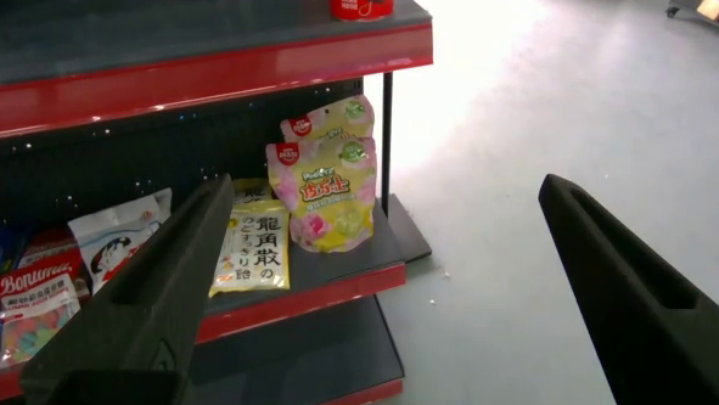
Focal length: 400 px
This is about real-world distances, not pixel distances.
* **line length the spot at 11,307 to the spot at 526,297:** 4.2 feet
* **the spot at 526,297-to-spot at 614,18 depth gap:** 4.2 feet
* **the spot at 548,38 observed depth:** 7.8 feet
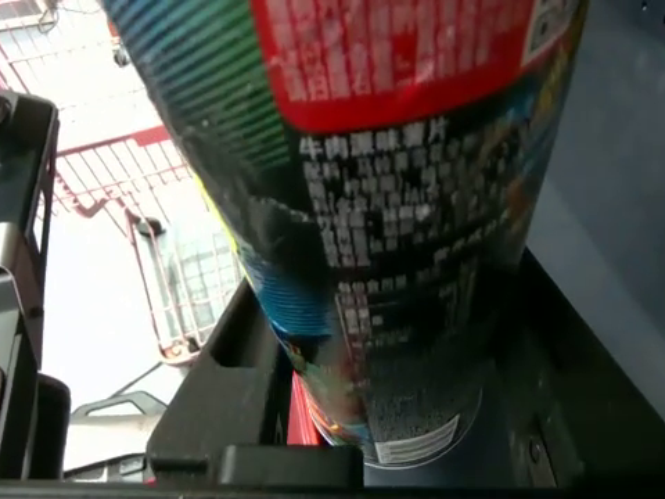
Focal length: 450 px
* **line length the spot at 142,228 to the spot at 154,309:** 0.9 feet
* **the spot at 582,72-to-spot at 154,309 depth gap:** 2.8 feet
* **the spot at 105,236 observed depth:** 4.3 feet
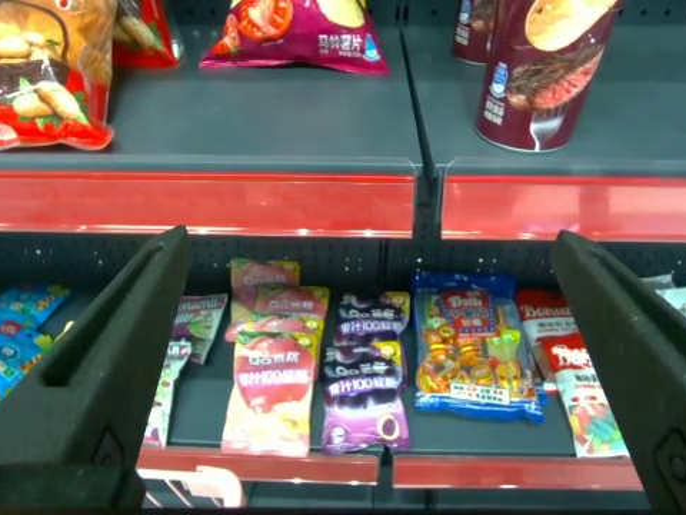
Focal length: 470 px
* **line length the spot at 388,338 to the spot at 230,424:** 0.8 feet
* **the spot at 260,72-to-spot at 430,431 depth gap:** 0.5 feet
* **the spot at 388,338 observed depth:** 2.2 feet
